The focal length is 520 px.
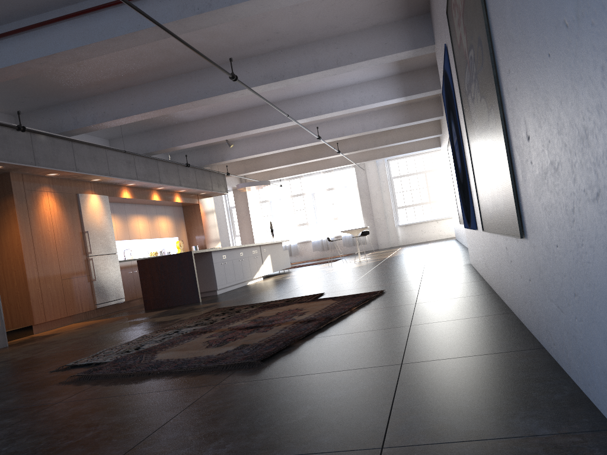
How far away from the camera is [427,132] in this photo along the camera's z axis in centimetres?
1668

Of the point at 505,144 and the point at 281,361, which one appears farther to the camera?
the point at 281,361

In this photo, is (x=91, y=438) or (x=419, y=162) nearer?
(x=91, y=438)

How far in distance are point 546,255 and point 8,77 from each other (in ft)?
23.0

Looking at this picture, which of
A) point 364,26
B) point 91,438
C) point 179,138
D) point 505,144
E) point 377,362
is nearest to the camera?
point 91,438

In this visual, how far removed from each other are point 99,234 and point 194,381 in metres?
8.24

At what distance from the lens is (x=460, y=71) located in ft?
15.2

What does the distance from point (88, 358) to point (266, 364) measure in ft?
7.44

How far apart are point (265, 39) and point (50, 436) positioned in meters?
6.85

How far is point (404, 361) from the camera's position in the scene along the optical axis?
2950mm

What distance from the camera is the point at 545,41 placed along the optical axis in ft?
5.71

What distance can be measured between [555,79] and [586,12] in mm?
399

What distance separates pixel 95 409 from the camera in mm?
3027

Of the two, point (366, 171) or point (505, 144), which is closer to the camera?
point (505, 144)

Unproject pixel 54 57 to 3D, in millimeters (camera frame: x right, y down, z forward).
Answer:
(-3277, -2198, 6342)

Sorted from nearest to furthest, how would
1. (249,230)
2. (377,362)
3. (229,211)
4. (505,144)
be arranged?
(505,144) → (377,362) → (249,230) → (229,211)

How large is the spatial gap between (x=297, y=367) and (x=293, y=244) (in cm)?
2012

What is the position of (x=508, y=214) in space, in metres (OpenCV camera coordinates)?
(1.10, -0.14, 3.14)

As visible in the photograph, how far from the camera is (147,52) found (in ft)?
25.8

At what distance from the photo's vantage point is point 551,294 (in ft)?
7.66

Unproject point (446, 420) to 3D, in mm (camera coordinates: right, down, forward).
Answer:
(451, 682, 1966)

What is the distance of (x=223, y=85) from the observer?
886 cm

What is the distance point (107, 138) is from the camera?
12.4 meters
